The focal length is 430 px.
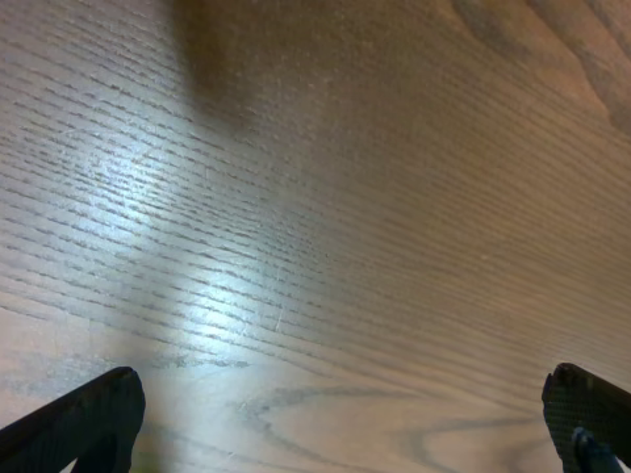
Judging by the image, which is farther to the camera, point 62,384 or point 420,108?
point 62,384

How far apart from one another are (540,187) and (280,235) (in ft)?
0.41

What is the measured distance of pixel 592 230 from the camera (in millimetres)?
216

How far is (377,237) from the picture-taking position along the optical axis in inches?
7.80

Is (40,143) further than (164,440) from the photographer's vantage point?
No

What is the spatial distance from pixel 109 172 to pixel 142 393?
9.7 centimetres

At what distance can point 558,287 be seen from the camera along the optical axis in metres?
0.23

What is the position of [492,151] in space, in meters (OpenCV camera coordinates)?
(0.079, -0.038, 0.185)

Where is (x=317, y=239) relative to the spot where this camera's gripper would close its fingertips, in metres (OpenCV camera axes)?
(-0.005, -0.032, 0.099)

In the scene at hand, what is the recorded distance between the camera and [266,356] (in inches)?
8.79

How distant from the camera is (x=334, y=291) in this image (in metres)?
0.21

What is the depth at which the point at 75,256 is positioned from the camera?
181 mm

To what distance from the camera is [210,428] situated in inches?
9.59

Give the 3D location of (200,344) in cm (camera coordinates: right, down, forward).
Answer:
(-5.6, 5.3, 21.3)

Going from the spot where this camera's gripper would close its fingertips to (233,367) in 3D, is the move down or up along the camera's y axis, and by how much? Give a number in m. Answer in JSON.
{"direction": "down", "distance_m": 0.034}

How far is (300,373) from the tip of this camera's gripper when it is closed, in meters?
0.14

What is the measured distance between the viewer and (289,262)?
19.8 cm

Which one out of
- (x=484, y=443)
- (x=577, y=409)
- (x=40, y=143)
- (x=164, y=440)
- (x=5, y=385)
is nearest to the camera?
(x=577, y=409)

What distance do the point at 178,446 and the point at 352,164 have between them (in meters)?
0.19

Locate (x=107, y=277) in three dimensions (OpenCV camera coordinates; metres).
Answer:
(-0.088, 0.018, 0.187)

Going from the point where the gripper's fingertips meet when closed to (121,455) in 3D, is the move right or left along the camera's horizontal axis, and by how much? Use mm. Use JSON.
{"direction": "left", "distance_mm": 45}

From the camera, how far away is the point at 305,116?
6.55 inches

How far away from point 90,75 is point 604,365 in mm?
334

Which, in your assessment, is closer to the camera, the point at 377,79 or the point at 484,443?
the point at 377,79

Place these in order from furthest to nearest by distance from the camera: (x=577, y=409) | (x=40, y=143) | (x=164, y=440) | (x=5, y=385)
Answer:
(x=164, y=440), (x=5, y=385), (x=40, y=143), (x=577, y=409)

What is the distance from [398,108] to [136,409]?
0.14 metres

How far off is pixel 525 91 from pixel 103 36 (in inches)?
6.33
